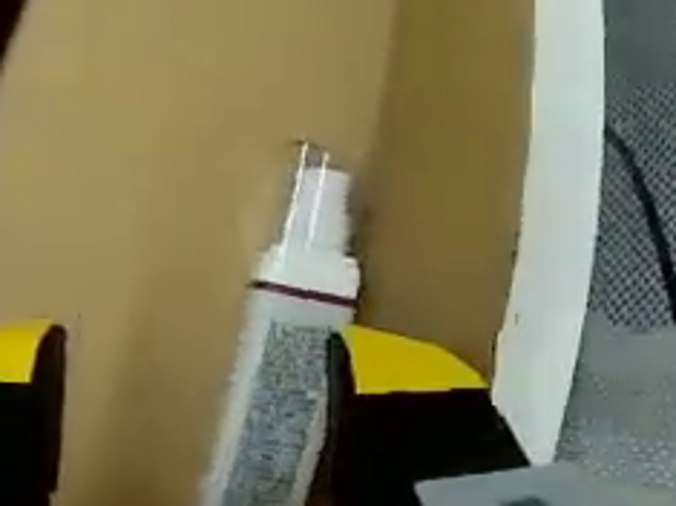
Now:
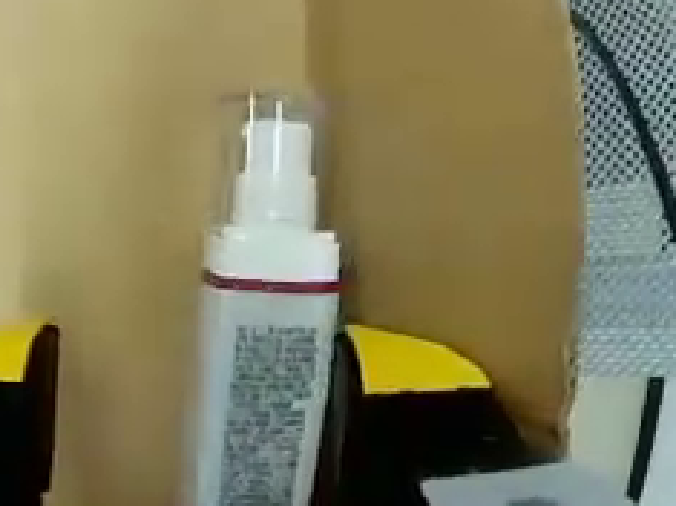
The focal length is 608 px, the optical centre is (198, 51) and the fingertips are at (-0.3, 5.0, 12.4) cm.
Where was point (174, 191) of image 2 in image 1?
[241, 218]
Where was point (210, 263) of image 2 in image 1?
[255, 276]
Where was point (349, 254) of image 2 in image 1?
[368, 277]
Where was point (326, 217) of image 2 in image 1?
[353, 246]
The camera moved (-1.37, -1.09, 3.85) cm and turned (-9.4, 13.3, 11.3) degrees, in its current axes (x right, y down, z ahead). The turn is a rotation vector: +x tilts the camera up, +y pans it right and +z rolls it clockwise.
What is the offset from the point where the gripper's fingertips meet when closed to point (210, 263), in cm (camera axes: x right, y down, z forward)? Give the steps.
In image 1: (255, 276)
Lens distortion: small
With the camera's turn undone = (255, 276) rotated by (9.4, -13.3, -11.3) degrees = (146, 167)
Shift in y = 167 - 263 = -96 px
Pixels from centre = 167 - 51 = 116 px
Depth = (focal length · move down - pixels from centre · move ahead) / shift = (608 · (-1.09) - 116 · 3.85) / (-96) = (-662.72 - 446.6) / (-96) = -1109.32 / (-96) = 11.6 cm
Right of the camera ≈ 0.2 cm
Down from the camera ≈ 4.2 cm
From the fingertips = (right, down, depth) - fingertips = (0.2, 4.2, 11.6) - (-0.3, 5.0, 12.4) = (0.5, -0.8, -0.8) cm
If I closed now, would that point be between the fingertips? yes
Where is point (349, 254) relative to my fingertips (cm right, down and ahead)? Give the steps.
In image 1: (368, 277)
Lens distortion: too large to triangulate
Depth by eye ≈ 13.0 cm
Right of the camera ≈ 3.4 cm
Down from the camera ≈ 4.6 cm
From the fingertips = (right, down, depth) - fingertips = (3.4, 4.6, 13.0) - (-0.3, 5.0, 12.4) = (3.7, -0.4, 0.6) cm
If I closed now, would that point be between the fingertips? maybe
